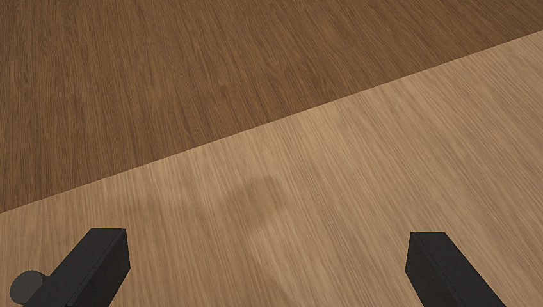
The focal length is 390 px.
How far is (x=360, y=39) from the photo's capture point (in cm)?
159.9

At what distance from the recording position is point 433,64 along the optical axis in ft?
4.901

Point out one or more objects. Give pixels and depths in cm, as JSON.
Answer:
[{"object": "cap", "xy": [26, 286], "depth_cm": 24.4}]

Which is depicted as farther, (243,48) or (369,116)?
(243,48)

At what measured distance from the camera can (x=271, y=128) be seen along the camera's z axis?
31.5 centimetres

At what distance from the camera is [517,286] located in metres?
0.236

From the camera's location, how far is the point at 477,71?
0.330 meters

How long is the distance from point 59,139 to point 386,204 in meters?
1.457

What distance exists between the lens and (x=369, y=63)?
152.3cm

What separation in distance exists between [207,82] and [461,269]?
58.38 inches

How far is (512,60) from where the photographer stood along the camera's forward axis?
0.333 m

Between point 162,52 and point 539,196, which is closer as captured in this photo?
point 539,196

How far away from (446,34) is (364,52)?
0.343 meters

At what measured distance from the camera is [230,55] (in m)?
1.611

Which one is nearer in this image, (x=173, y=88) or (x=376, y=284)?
(x=376, y=284)

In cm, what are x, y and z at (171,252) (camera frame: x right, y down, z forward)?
(-6.8, 6.7, 26.6)

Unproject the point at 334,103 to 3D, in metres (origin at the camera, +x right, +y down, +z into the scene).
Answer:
(0.052, -0.041, 0.324)

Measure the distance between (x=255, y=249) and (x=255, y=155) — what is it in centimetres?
7.4
